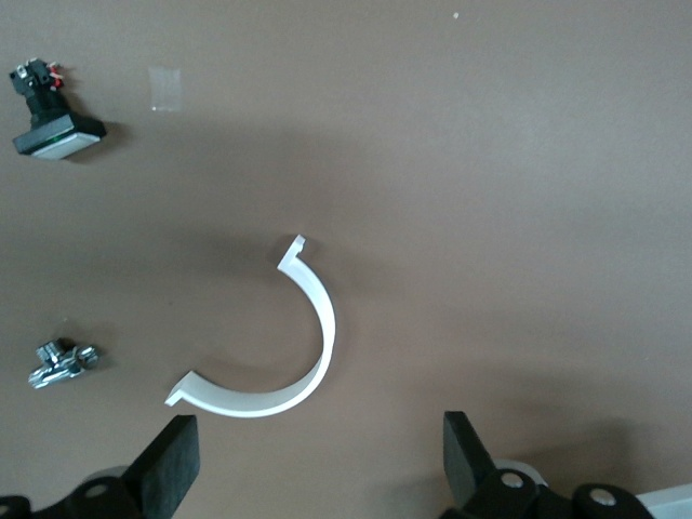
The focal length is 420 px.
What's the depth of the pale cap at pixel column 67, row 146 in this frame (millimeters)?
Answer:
Approximately 305 millimeters.
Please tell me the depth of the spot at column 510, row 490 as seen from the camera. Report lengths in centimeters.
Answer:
10.0 centimeters from the camera.
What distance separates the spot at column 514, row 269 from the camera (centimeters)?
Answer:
Estimated at 33.7 centimeters.
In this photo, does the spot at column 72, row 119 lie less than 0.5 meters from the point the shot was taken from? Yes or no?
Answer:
Yes.
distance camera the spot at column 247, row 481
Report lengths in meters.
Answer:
Maybe 0.418 meters.
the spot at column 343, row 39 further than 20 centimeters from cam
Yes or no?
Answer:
Yes.
